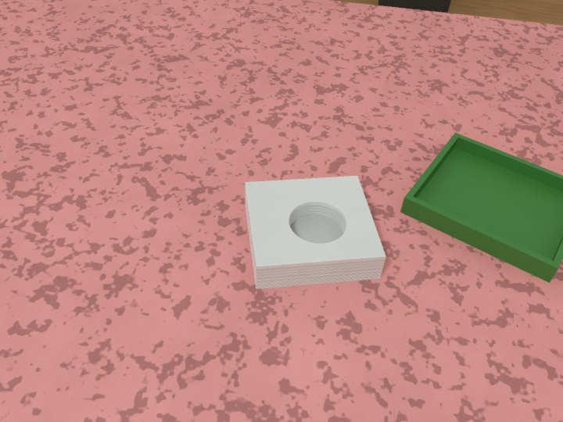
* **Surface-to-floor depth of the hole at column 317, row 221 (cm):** 1.2 centimeters
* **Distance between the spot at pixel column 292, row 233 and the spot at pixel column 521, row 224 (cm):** 15.8 centimeters
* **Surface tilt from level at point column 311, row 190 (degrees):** 0 degrees
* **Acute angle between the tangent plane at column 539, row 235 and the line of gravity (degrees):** 90 degrees
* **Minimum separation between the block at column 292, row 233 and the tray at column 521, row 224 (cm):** 2.9 centimeters
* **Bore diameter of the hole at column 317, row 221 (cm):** 3.6 centimeters
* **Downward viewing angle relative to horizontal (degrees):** 45 degrees
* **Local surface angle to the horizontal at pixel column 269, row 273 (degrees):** 90 degrees
